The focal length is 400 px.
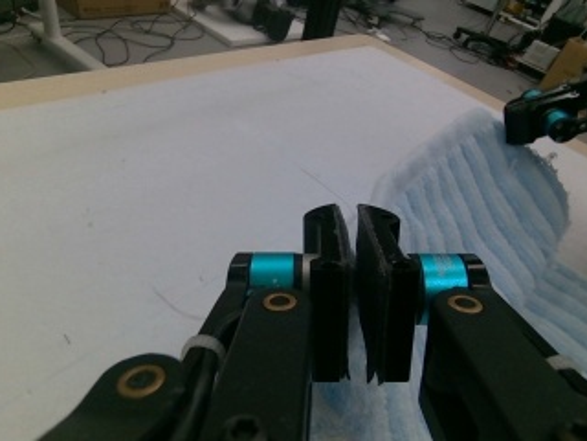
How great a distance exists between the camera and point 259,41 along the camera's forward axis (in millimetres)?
2194

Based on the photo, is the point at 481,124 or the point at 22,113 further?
the point at 22,113

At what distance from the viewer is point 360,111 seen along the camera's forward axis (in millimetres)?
408

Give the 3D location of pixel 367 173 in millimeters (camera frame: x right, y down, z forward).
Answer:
(61, -38, 323)

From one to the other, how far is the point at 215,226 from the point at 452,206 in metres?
0.14

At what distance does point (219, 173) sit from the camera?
28.3cm

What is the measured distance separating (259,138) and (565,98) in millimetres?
214

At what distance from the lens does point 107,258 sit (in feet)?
0.70

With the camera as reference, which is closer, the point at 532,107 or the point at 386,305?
the point at 386,305

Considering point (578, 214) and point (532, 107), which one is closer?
point (532, 107)

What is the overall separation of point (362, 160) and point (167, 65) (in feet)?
0.70

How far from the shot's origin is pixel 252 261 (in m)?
0.09

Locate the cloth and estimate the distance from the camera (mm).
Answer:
[477,184], 236 mm

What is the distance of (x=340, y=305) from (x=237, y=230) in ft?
0.56

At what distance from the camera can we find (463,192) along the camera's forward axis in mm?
230

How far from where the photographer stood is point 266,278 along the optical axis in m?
0.08

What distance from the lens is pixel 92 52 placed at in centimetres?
175.9

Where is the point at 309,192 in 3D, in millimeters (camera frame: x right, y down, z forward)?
(12, -21, 289)
